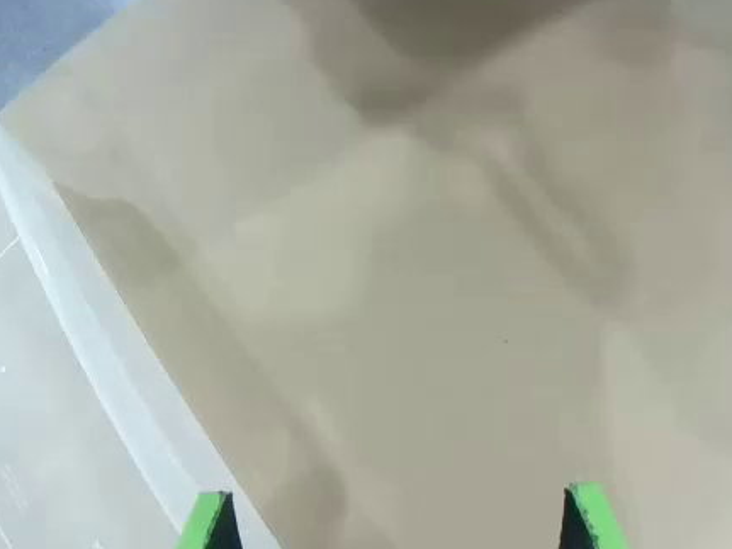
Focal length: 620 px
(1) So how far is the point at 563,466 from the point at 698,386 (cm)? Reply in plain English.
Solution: Close to 7 cm.
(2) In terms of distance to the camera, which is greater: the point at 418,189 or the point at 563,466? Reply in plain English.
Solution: the point at 418,189
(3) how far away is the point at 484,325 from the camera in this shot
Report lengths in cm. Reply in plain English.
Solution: The depth is 26 cm.
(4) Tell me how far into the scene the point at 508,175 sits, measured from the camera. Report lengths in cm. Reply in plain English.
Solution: I'd estimate 27 cm.
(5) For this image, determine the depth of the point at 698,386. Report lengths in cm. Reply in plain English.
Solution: Roughly 23 cm from the viewpoint.
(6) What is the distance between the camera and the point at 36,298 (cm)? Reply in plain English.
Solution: The point at 36,298 sits about 30 cm away.
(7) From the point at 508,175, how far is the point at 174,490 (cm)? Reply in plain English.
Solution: Straight line: 19 cm.
